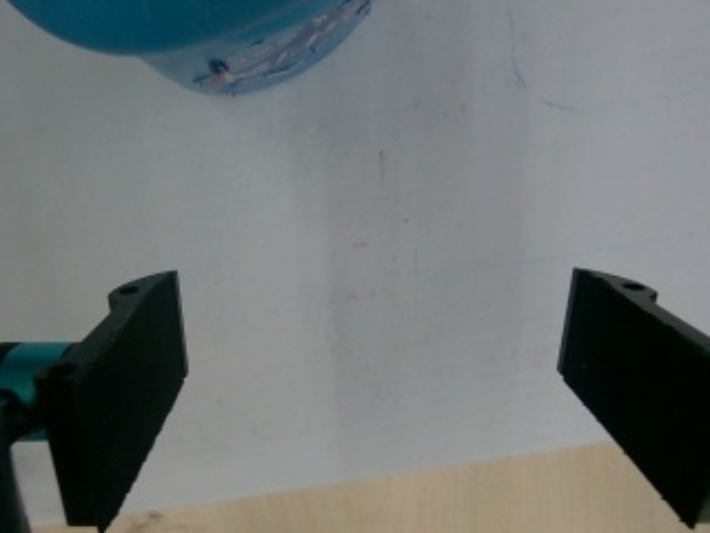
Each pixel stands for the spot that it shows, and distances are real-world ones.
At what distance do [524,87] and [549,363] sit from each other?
0.487ft

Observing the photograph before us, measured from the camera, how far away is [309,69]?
0.697 feet

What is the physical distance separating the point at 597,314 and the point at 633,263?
0.20 m

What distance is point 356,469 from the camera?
11.12 inches

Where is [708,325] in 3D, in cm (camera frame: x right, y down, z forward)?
(19.8, 3.3, 28.4)

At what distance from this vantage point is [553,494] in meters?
0.31

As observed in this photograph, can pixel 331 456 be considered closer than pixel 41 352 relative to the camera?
No

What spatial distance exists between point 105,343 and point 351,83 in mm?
177

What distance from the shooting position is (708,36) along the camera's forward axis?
0.764ft

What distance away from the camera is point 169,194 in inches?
8.68

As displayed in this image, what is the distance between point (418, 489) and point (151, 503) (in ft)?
0.52

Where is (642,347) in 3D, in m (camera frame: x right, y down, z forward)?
(0.048, 0.014, 0.085)

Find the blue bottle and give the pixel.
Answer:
[194,34]

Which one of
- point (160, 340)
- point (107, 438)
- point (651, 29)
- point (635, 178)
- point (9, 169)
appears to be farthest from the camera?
point (635, 178)

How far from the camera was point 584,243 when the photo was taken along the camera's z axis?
0.26 m

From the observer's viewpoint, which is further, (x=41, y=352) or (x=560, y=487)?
(x=560, y=487)

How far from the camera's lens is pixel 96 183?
0.21 meters

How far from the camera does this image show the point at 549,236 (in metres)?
0.25
